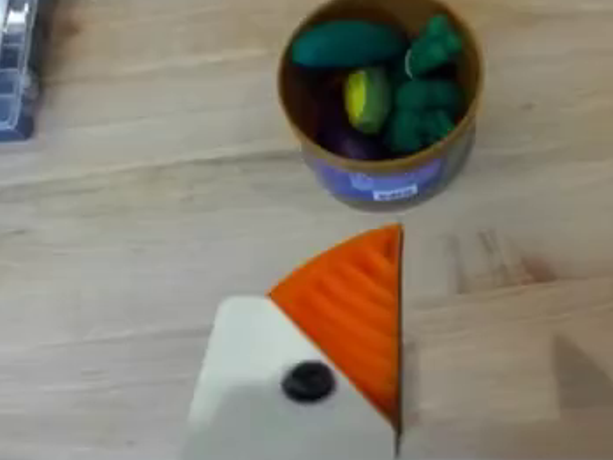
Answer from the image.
1. how far away is the point at [199, 97] from the camera in this shot
Tell me briefly.
The point at [199, 97] sits about 48.5 cm away.
2. How far is the point at [155, 104] from me, looking through this camera? Tell me briefly.
Roughly 49.0 cm.
3. i need the depth for the point at [46, 201]
Tell me briefly.
Somewhere near 48.6 cm.
4. How far away from the viewer does the point at [596, 259] sit? Tell me briefly.
I'd say 39.7 cm.
5. What's the spatial distance between the point at [420, 355] and the point at [596, 259]? Tell me briefly.
About 13.0 cm.
6. How far is the point at [571, 210] from me, looking through this camera? Tell me briefly.
40.8 cm from the camera.
